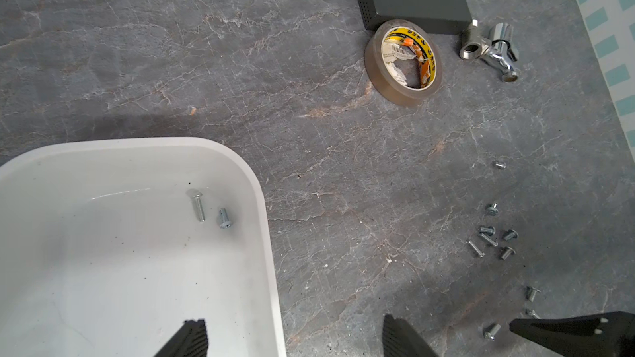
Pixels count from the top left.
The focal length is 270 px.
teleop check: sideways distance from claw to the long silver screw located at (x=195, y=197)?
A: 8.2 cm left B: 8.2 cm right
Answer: A
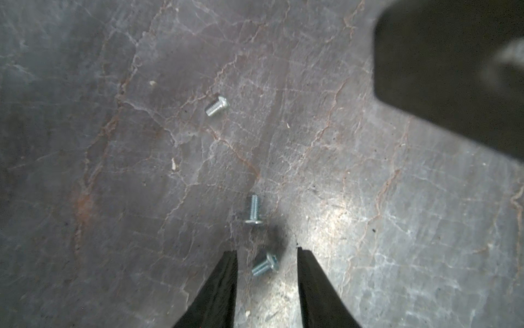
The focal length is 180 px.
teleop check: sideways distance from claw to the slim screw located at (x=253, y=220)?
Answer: 0.6 cm left.
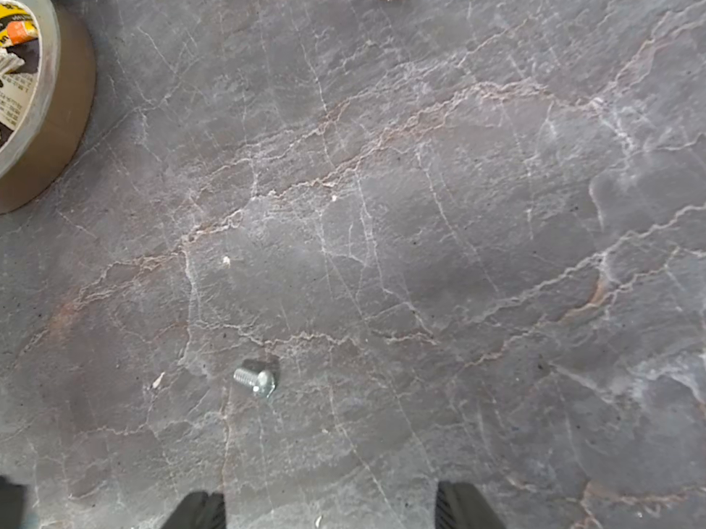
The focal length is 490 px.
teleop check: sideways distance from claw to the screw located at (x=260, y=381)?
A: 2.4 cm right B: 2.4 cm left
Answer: B
